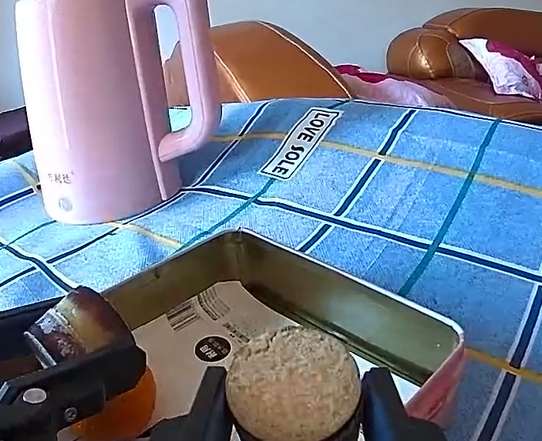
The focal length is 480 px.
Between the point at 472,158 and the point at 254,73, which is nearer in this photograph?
the point at 472,158

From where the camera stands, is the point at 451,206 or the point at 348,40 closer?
the point at 451,206

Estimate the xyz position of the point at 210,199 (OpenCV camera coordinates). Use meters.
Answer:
(-0.051, -0.018, 0.404)

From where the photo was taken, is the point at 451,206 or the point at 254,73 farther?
the point at 254,73

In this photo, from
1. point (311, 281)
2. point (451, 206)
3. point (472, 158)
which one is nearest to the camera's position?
point (311, 281)

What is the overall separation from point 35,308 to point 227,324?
0.120m

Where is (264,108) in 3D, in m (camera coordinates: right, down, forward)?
(-0.007, -0.116, 0.483)

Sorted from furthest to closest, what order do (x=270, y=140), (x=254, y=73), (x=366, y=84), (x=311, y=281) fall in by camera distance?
(x=366, y=84) → (x=254, y=73) → (x=270, y=140) → (x=311, y=281)

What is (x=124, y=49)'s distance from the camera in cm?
35.2

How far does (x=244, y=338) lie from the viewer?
0.247 m

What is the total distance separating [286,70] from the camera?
1.143 meters

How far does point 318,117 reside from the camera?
0.437m

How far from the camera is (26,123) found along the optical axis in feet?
5.435

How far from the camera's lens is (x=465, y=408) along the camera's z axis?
0.618 ft

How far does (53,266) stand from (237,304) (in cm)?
15.2

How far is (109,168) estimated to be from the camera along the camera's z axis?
1.252 feet

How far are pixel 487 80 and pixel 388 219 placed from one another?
2.106 m

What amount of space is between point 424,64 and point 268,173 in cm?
205.2

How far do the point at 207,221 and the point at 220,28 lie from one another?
1.088m

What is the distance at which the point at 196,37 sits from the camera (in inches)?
13.59

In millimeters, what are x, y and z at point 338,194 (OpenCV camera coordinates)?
(52, -20, 362)

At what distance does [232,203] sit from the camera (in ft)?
1.269

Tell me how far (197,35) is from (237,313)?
215 mm
